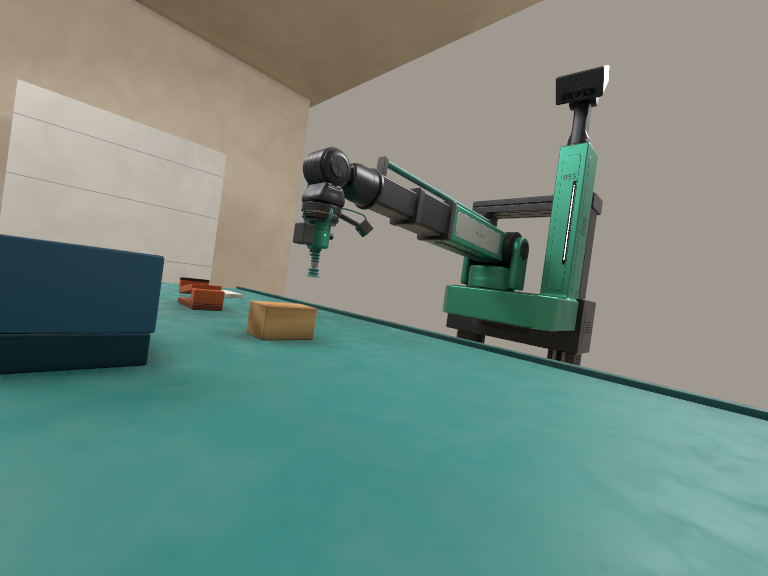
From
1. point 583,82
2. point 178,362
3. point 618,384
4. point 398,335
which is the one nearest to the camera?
point 178,362

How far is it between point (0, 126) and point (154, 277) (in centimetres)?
347.2

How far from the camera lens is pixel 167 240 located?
2.627 metres

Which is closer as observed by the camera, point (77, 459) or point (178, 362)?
point (77, 459)

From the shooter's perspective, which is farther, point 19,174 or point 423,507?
point 19,174

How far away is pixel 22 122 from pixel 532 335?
2999mm

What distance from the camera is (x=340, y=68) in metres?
3.417

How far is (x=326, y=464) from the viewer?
17.8 cm

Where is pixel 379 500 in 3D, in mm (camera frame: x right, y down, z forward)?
(-2, 95, 154)

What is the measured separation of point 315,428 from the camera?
21.8 centimetres

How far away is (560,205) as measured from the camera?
102.8 cm

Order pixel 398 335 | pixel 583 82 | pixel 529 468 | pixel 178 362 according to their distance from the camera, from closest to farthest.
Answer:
pixel 529 468, pixel 178 362, pixel 398 335, pixel 583 82

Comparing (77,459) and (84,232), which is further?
(84,232)

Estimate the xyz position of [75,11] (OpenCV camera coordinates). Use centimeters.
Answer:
(-235.4, -211.0, 262.7)

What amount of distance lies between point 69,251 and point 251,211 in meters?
3.794

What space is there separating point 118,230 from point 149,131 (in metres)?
0.747

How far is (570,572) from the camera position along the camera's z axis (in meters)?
0.127

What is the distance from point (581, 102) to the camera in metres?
1.022

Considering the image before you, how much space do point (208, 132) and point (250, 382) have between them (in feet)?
12.556

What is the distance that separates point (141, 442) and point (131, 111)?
148.30 inches

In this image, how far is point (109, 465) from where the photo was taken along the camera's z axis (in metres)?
0.153

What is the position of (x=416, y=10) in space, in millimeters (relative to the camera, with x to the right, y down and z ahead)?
(244, -2081, 2581)

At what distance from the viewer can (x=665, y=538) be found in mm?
154
